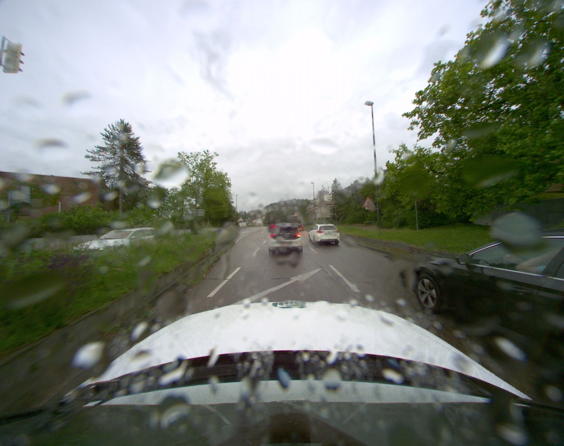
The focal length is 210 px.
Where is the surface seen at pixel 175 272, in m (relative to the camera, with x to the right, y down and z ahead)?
(-2.82, 1.27, 5.37)

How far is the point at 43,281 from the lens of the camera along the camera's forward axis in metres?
2.22

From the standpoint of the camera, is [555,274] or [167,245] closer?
[555,274]

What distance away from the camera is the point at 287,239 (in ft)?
33.1

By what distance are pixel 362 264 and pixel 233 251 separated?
6.94 m

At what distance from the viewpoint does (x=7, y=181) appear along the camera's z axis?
1101 inches

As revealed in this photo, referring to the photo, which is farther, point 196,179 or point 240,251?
point 196,179

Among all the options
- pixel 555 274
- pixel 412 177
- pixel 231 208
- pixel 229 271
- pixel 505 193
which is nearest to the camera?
pixel 555 274

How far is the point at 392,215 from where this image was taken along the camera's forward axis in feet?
102

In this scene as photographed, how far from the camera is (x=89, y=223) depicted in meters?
16.9

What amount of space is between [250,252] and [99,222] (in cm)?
1490

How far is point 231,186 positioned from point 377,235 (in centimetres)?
4109

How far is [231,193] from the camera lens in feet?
182

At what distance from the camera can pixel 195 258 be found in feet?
23.5

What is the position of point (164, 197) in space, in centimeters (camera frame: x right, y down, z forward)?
(-2686, -531, 4674)

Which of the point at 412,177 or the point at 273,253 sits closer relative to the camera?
the point at 273,253

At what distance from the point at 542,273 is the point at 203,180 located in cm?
4238

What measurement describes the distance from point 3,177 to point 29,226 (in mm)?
43144

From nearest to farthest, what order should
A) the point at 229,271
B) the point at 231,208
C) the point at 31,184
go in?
the point at 229,271, the point at 31,184, the point at 231,208

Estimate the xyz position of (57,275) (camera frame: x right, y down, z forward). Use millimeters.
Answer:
(-2468, 575, 2281)

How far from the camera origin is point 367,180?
42.6m

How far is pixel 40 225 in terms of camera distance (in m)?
2.39

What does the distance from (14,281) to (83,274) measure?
0.60m
